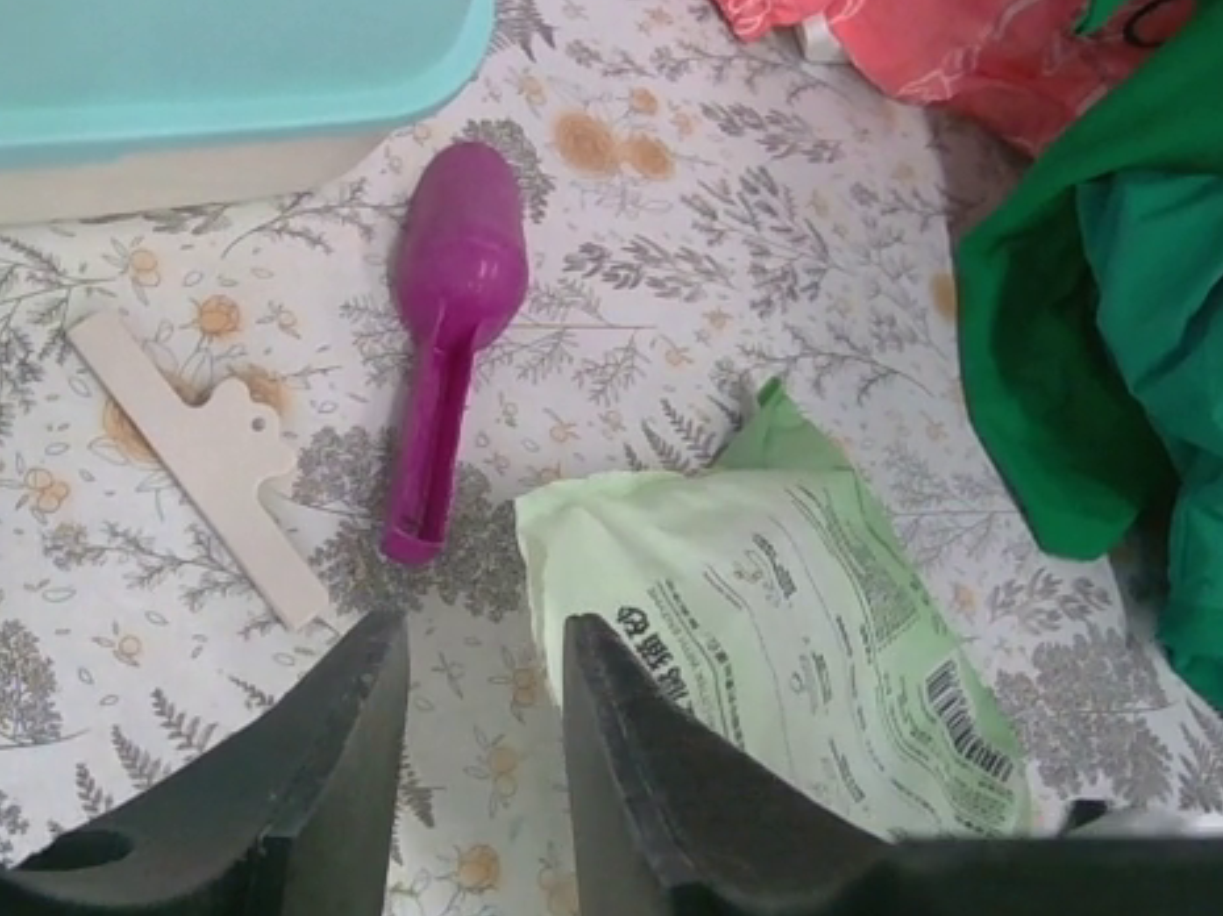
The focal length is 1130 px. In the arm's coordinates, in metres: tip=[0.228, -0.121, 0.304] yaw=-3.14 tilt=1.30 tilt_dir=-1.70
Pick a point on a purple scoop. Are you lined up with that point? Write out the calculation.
Purple scoop: at (461, 256)
Going straight down, the gripper lands at: (137, 839)
Gap right in the picture ~ 0.101 m
Gap up in the picture ~ 0.248 m
Picture right, in the arm's axes = (cos(yaw), sin(yaw)) = (cos(-3.14), sin(-3.14)) = (-1.000, -0.002)
Picture up, in the arm's axes = (-sin(yaw), cos(yaw)) = (0.002, -1.000)
Move = gap right * picture right + gap up * picture up = 0.101 * (-1.000, -0.002) + 0.248 * (0.002, -1.000) = (-0.101, -0.248) m
New position = tip + move = (0.228, -0.121) + (-0.101, -0.248) = (0.127, -0.369) m
Length of the move = sqrt((-0.101)**2 + (-0.248)**2) = 0.268 m
Lined up (within 0.02 m)? 0.268 >= 0.02, so no
